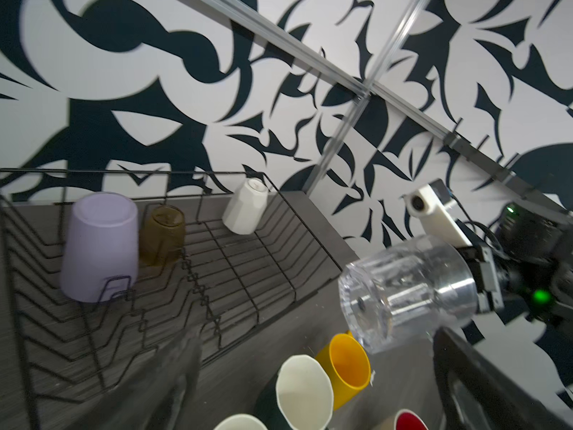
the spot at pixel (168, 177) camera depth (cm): 62.1
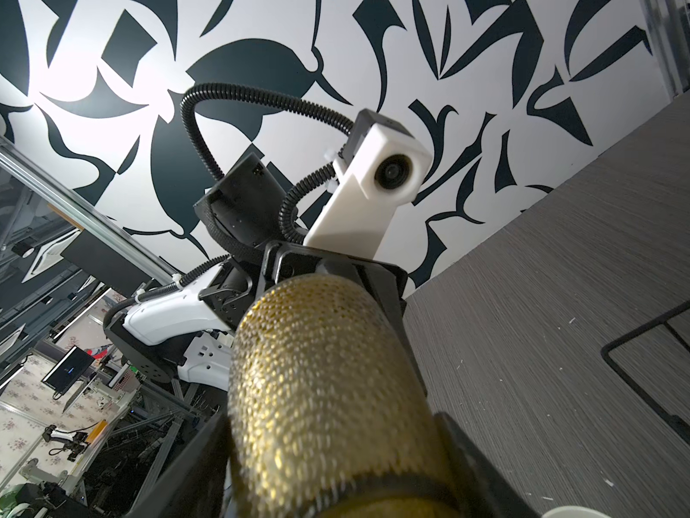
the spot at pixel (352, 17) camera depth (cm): 49.8
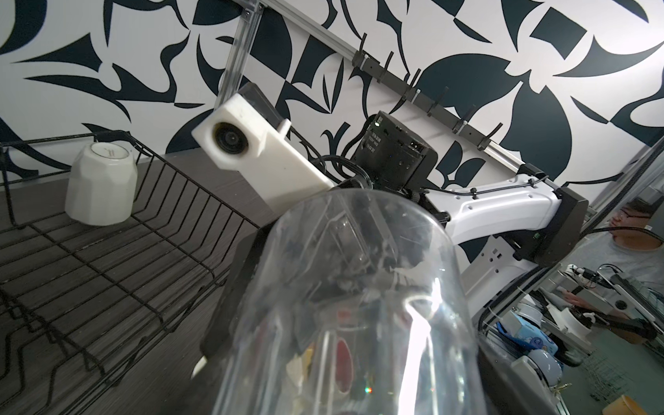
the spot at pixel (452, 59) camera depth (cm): 61.9
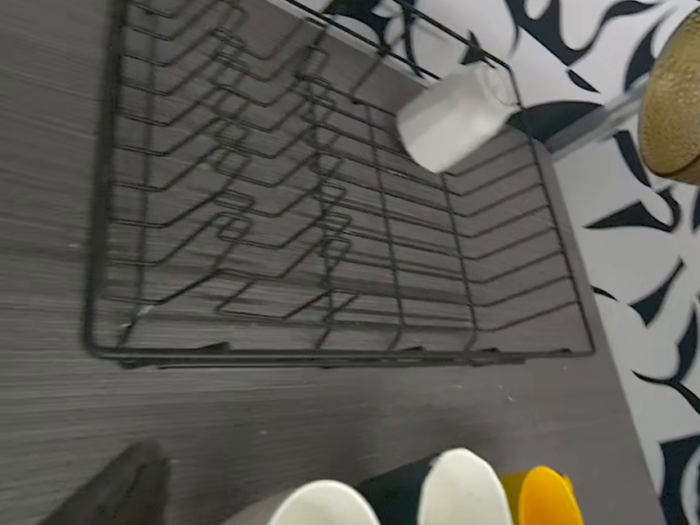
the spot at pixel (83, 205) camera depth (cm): 38.8
